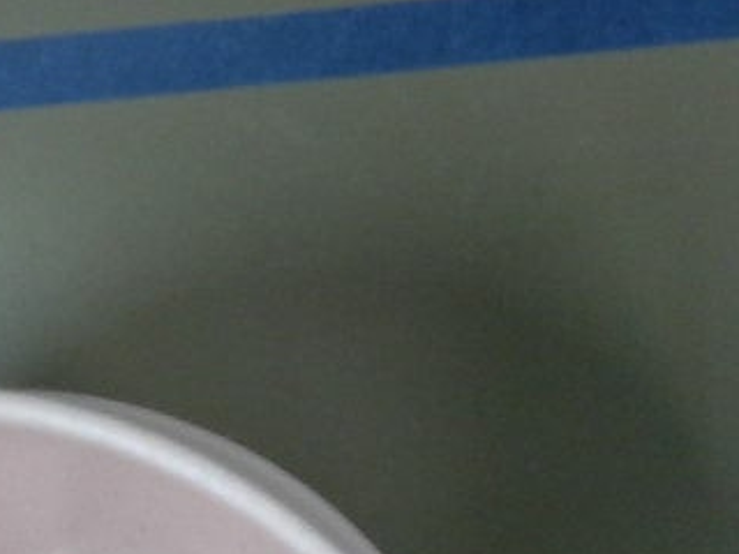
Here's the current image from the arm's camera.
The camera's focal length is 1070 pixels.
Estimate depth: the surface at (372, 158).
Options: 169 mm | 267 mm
169 mm
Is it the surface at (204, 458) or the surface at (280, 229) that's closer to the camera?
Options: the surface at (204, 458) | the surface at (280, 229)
the surface at (204, 458)
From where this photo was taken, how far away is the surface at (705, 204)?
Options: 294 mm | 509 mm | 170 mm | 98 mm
170 mm
